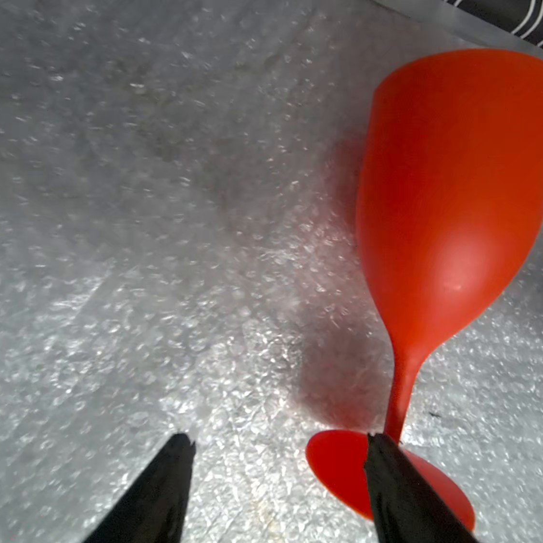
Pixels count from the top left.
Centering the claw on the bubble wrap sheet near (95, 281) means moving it 94 mm left and 12 mm up.
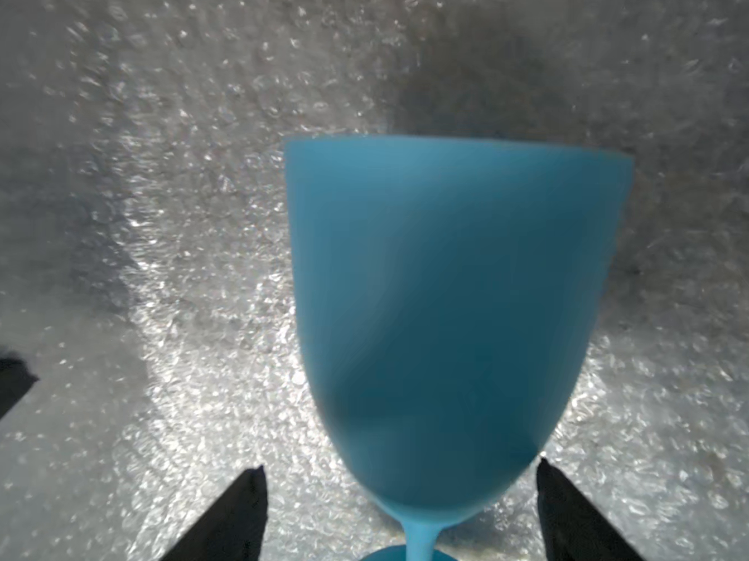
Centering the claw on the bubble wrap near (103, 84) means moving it 141 mm left and 86 mm up.
